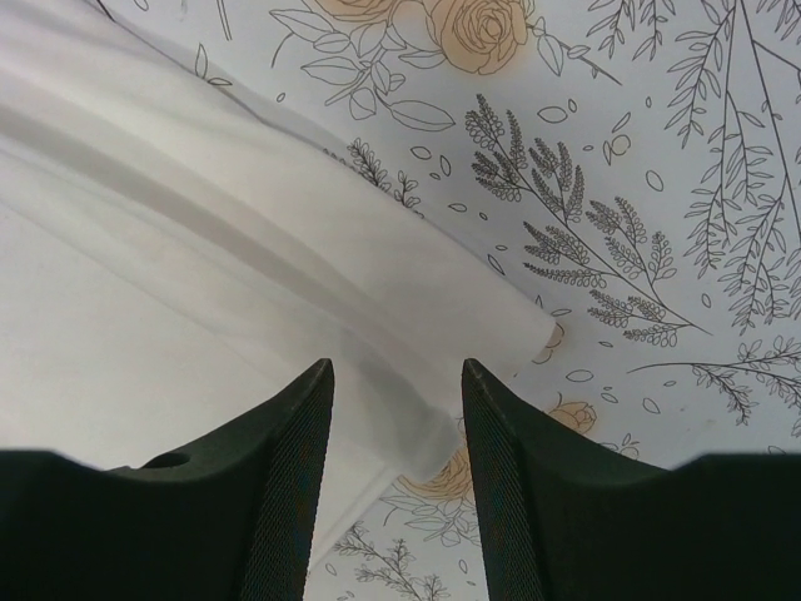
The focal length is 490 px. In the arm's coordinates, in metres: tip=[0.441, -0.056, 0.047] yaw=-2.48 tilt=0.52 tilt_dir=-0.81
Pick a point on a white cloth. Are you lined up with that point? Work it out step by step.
White cloth: at (195, 256)
Going straight down, the gripper lands at: (402, 329)
Offset right in the picture ≈ -0.072 m
Offset up in the picture ≈ 0.027 m
Picture right, in the arm's axes = (cos(yaw), sin(yaw)) = (cos(-2.48), sin(-2.48)) = (-0.789, -0.614)
Picture up, in the arm's axes = (-sin(yaw), cos(yaw)) = (0.614, -0.789)
Move = offset right * picture right + offset up * picture up = -0.072 * (-0.789, -0.614) + 0.027 * (0.614, -0.789) = (0.073, 0.023) m
New position = tip + move = (0.441, -0.056) + (0.073, 0.023) = (0.514, -0.033) m
Distance to move = sqrt(0.073^2 + 0.023^2) = 0.077 m
Lined up (within 0.02 m)? 0.077 >= 0.02, so no
